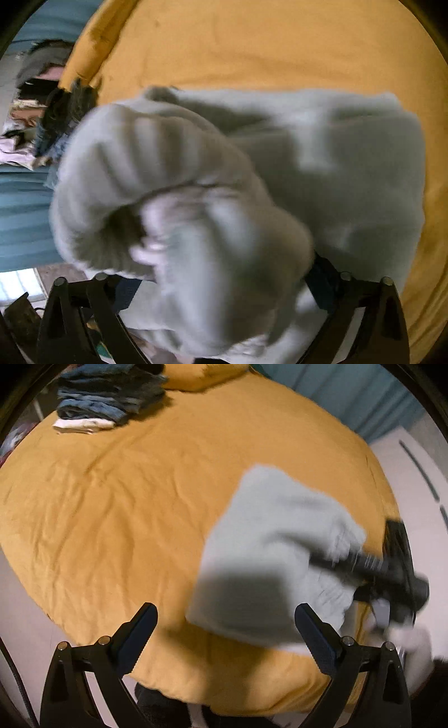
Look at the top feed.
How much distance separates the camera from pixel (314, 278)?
8.1 cm or so.
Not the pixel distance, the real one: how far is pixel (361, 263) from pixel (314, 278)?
Approximately 4.3 cm.
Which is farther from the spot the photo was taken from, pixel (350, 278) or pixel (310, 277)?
That's pixel (310, 277).
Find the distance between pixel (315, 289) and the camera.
Around 7.5 cm.
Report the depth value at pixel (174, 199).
That's 6.9 cm.
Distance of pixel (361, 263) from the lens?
Looks like 8.1 cm.
